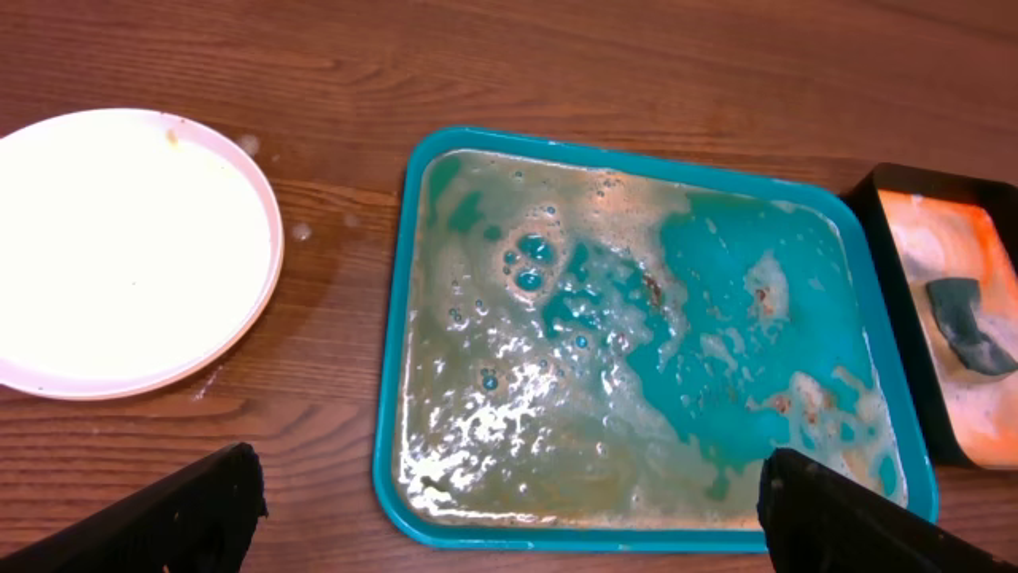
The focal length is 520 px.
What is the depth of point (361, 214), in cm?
38.1
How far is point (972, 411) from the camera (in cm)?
42.9
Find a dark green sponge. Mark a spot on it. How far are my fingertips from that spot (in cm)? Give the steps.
Where the fingertips would meet: at (505, 471), depth ≈ 9.5 cm
Dark green sponge: at (971, 303), depth ≈ 44.6 cm
Ahead = object depth − fingertip depth = 44.6 − 9.5 = 35.1 cm
Right of the fingertips ≈ 40.3 cm
Down from the fingertips ≈ -2.1 cm
Distance = √(ahead² + right² + down²) = √(35.1² + 40.3² + (-2.1)²) = 53.5 cm
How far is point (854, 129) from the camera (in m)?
0.55
